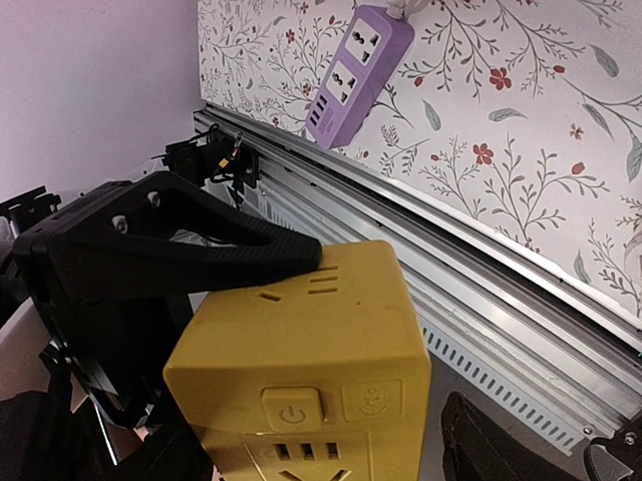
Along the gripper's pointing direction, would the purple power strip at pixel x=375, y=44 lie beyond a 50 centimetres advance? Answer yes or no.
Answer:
No
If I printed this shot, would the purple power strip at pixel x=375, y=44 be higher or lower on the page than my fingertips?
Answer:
Higher
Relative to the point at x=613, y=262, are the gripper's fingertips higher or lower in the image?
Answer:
Lower
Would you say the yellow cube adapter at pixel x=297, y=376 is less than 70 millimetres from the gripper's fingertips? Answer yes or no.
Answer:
Yes
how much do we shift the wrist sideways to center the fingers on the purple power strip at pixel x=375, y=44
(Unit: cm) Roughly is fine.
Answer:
Right 5 centimetres
